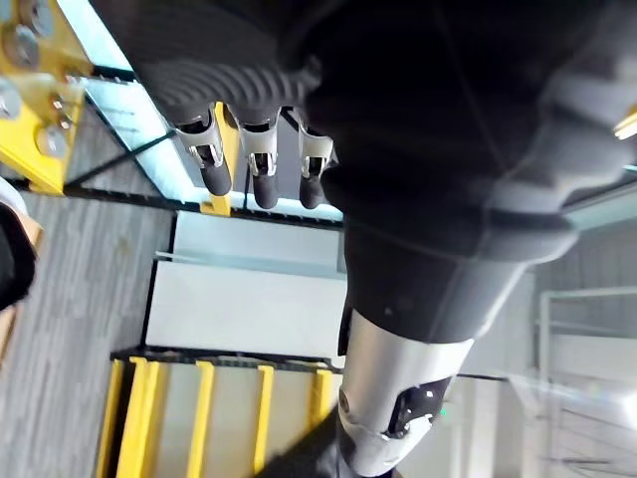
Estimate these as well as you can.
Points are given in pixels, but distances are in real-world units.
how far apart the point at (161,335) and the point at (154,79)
234.2 centimeters
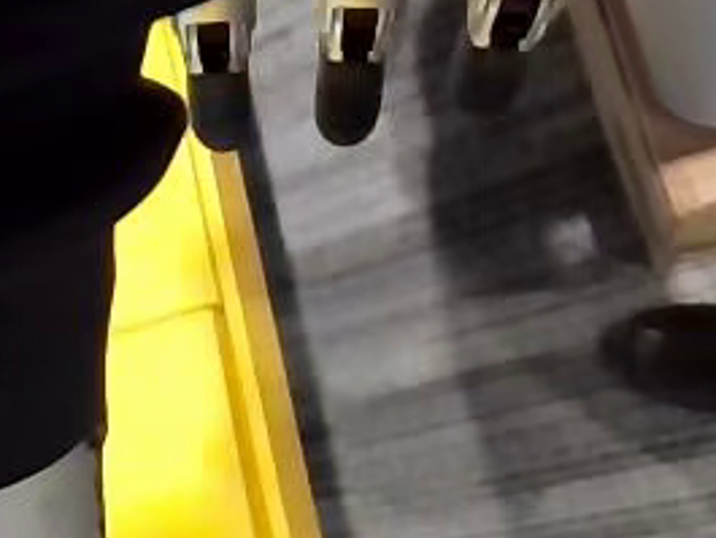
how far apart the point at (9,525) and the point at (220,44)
11.7 centimeters
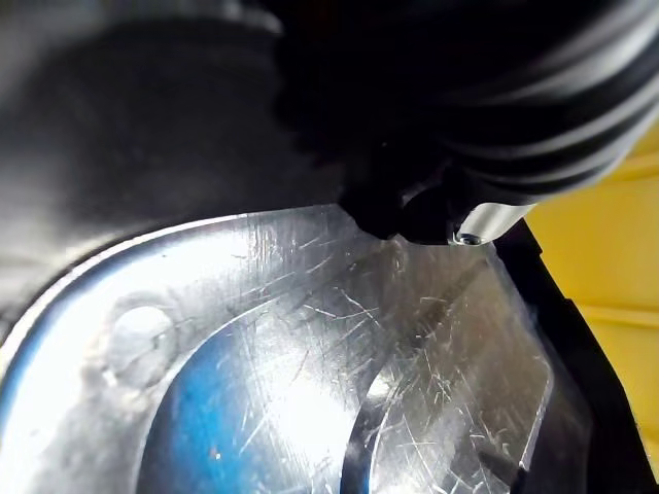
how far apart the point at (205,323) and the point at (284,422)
3.3 centimeters
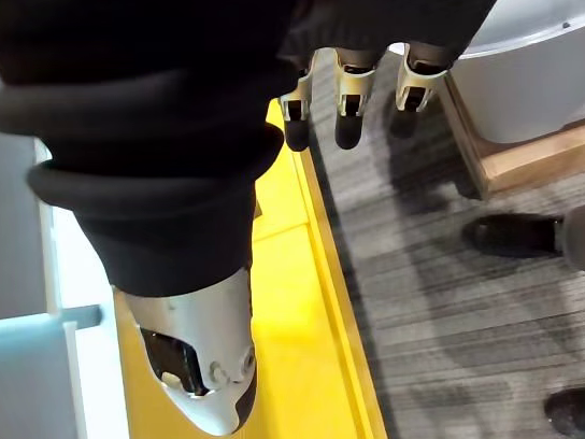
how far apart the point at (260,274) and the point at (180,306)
41.9 centimeters
